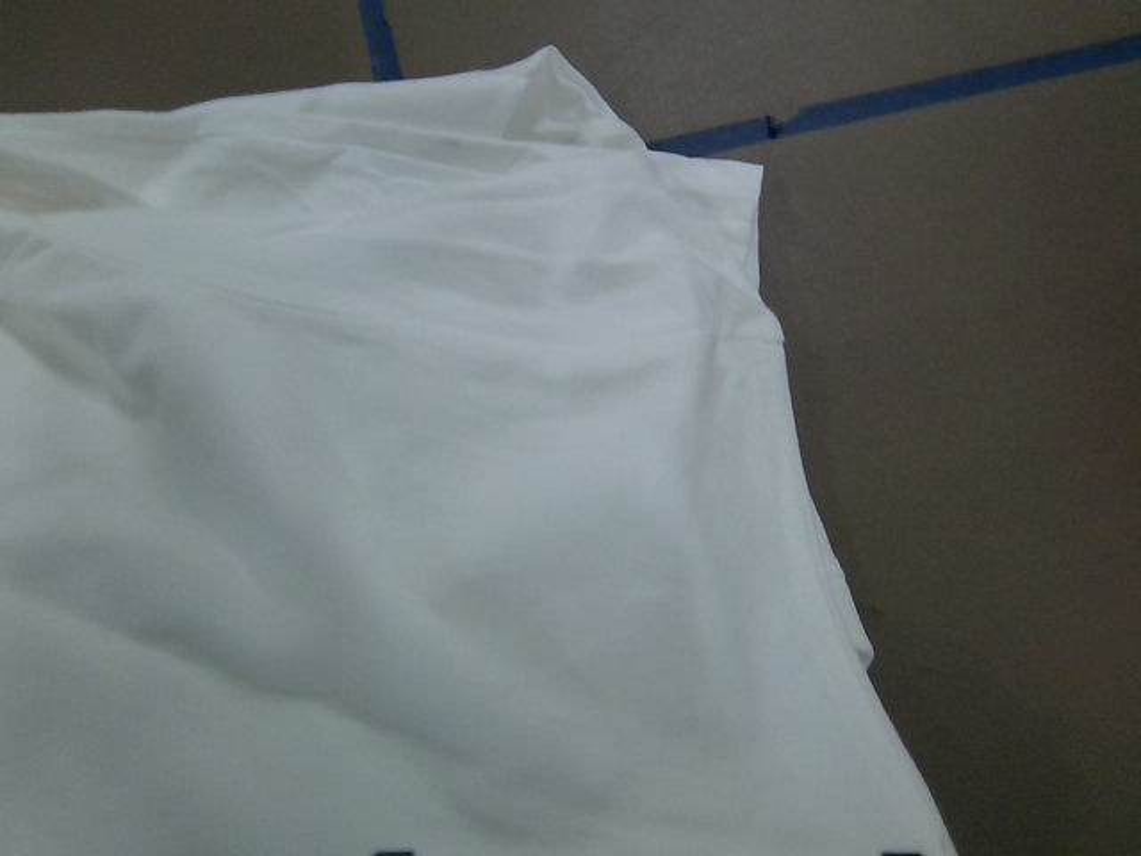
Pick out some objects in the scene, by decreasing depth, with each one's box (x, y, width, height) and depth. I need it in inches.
1. blue tape: [358, 0, 45, 80], 11.8 in
2. blue tape: [649, 36, 492, 121], 11.2 in
3. white cloth: [0, 48, 952, 808], 9.0 in

